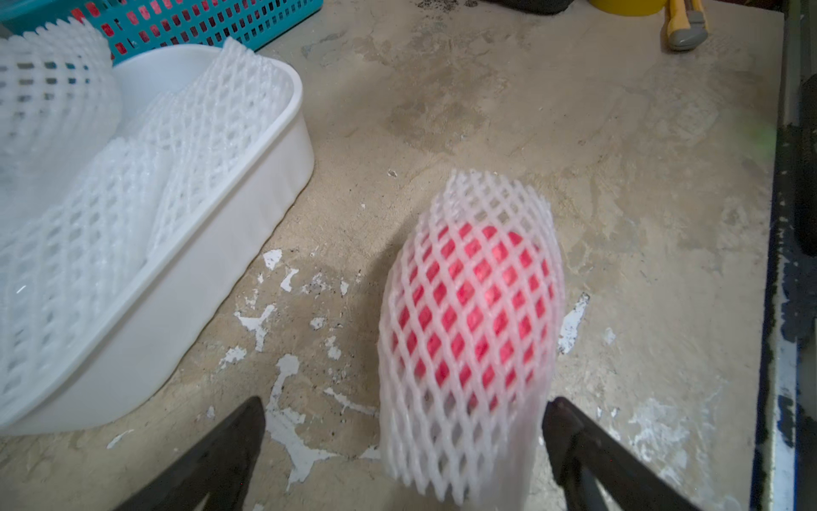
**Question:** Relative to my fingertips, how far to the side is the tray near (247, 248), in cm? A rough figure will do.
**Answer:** left 10 cm

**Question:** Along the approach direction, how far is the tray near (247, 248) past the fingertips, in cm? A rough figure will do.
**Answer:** 11 cm

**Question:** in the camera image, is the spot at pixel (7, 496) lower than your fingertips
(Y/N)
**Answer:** Y

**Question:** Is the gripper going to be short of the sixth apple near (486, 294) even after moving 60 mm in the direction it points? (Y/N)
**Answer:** N

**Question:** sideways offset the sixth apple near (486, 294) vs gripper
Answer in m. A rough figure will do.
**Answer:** right 0.03 m

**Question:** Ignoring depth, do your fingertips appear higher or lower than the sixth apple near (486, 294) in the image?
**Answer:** lower

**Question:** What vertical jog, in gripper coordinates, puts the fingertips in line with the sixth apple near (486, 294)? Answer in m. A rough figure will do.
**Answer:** up 0.03 m

